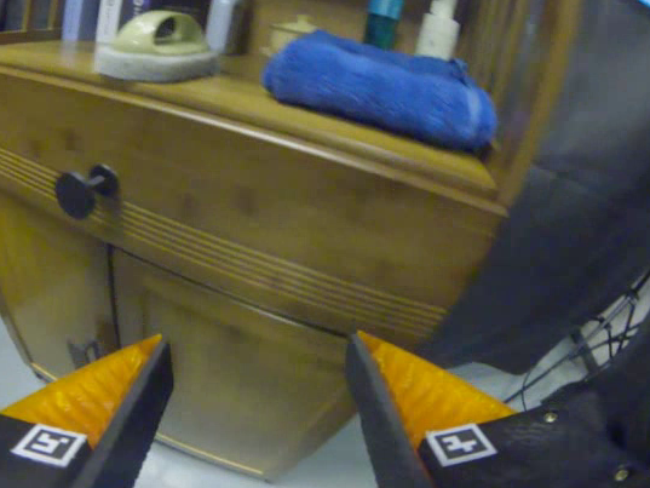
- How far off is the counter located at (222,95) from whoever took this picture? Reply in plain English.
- The camera sees the counter located at (222,95) at a depth of 26.1 centimetres.
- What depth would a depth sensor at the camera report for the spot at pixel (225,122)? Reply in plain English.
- The distance between the lens and the spot at pixel (225,122) is 22.9 centimetres.
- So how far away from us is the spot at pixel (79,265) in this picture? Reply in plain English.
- Measured from the camera, the spot at pixel (79,265) is 35.1 centimetres away.
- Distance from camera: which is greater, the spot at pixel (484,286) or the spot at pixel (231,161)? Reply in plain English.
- Out of the spot at pixel (484,286) and the spot at pixel (231,161), the one further from the camera is the spot at pixel (484,286).
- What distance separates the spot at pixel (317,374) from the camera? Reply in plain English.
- The distance between the camera and the spot at pixel (317,374) comes out to 34.9 centimetres.
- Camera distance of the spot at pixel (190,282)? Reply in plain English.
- From the look of it, the spot at pixel (190,282) is 31.1 centimetres from the camera.
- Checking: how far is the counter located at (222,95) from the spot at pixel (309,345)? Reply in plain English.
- The segment joining the counter located at (222,95) and the spot at pixel (309,345) has a length of 23.9 centimetres.
